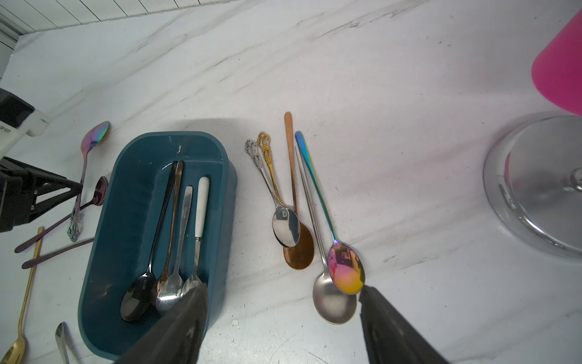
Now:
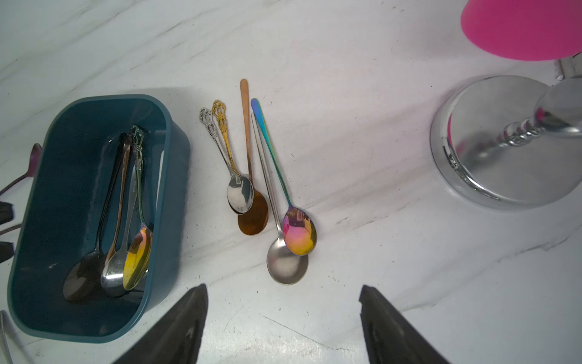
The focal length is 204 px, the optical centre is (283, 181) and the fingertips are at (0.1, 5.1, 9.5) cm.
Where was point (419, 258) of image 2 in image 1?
[475, 305]
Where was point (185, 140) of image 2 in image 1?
[233, 171]
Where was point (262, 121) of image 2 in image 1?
[307, 154]
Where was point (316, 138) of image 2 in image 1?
[361, 173]
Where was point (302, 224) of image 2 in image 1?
[351, 264]
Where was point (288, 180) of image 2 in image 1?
[332, 214]
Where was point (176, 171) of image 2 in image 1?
[228, 203]
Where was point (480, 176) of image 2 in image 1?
[539, 220]
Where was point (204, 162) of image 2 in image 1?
[249, 191]
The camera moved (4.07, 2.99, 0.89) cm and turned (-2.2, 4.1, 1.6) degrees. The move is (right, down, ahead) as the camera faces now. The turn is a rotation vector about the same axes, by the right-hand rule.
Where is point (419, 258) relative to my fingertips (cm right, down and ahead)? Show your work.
In image 1: (475, 305)
Lens distortion: small
With the camera's turn undone = (475, 305) rotated by (2.2, -4.1, -1.6) degrees = (449, 283)
Shift in x = 449 - 419 = 30 px
Pixels from centre = 449 - 283 = 166 px
Depth = (focal length · move right - pixels from centre · move ahead) / shift = (204 · 4.07 - 166 · 0.89) / 30 = (830.28 - 147.74) / 30 = 682.54 / 30 = 22.8 cm
Right of the camera ≈ 15.4 cm
Down from the camera ≈ 7.9 cm
Offset = (right, down, depth) - fingertips = (15.4, 7.9, 22.8) - (0.1, 5.1, 9.5) = (15.3, 2.8, 13.3) cm
Between the fingers? no
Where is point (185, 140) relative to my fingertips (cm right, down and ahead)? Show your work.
In image 1: (233, 171)
Lens distortion: small
With the camera's turn undone = (233, 171) rotated by (2.2, -4.1, -1.6) degrees = (217, 164)
Shift in x = 217 - 185 = 32 px
Pixels from centre = 217 - 283 = -66 px
Depth = (focal length · move right - pixels from centre · move ahead) / shift = (204 · 4.07 - (-66) · 0.89) / 32 = (830.28 - (-58.74)) / 32 = 889.02 / 32 = 27.8 cm
Right of the camera ≈ -13.2 cm
Down from the camera ≈ -5.2 cm
Offset = (right, down, depth) - fingertips = (-13.2, -5.2, 27.8) - (0.1, 5.1, 9.5) = (-13.3, -10.3, 18.3) cm
Between the fingers? no
